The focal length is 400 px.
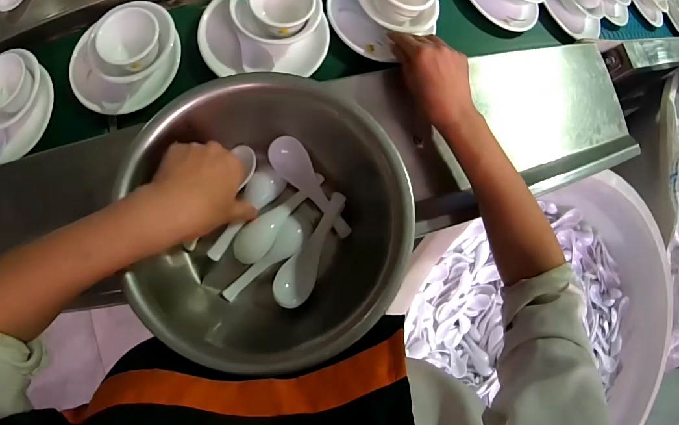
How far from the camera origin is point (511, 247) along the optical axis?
375 mm

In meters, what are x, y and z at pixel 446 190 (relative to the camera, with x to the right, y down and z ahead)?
(0.141, -0.026, 0.508)

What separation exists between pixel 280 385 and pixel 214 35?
0.410 metres

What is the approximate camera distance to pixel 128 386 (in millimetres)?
229

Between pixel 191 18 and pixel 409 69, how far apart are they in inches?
11.91

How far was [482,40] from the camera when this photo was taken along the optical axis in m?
0.547

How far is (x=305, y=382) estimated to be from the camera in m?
0.271

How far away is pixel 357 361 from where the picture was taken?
0.913 ft

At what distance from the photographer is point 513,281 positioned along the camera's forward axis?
385 millimetres

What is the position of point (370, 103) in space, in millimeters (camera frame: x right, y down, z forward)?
(41, -133, 483)

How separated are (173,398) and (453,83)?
37.9 cm

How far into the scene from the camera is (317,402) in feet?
0.796

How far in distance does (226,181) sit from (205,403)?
0.174 metres

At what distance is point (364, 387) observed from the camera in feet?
0.810

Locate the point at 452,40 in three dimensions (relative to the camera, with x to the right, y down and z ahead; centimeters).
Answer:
(17.9, -24.6, 54.2)

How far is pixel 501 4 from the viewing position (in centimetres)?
53.1

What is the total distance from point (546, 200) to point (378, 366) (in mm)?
784
